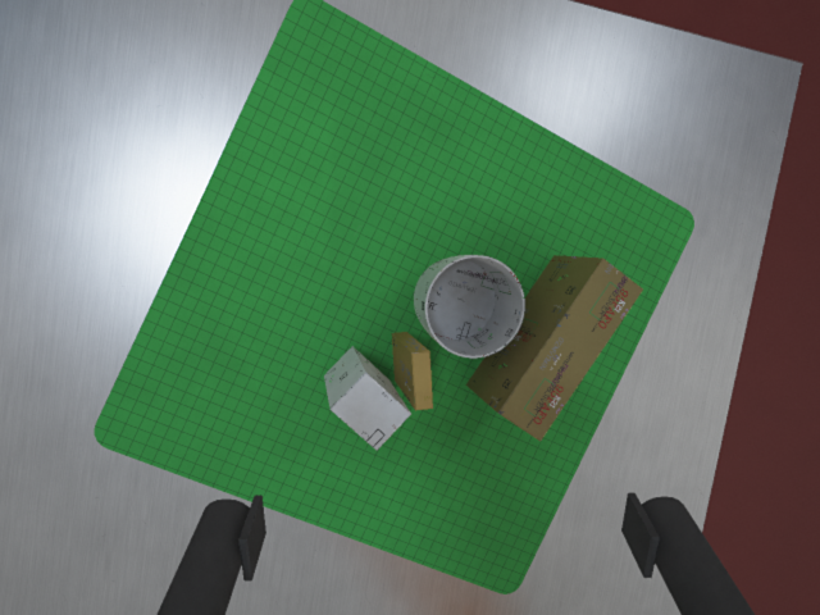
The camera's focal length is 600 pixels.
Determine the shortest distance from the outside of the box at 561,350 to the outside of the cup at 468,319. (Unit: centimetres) 1.2 centimeters
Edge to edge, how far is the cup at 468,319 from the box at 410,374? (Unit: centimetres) 1.0 centimeters
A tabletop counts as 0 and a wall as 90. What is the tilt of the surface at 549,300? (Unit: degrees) 90 deg
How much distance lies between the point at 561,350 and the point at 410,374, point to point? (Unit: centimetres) 10.2 centimeters
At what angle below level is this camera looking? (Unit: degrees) 78 deg
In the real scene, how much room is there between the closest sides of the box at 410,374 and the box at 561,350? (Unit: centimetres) 4.5 centimeters
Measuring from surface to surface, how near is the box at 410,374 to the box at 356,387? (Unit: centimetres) 0.4 centimeters
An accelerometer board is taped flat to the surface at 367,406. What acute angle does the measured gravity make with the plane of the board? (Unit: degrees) 90 deg
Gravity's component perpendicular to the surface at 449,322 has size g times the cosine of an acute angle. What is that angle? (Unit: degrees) 0 deg
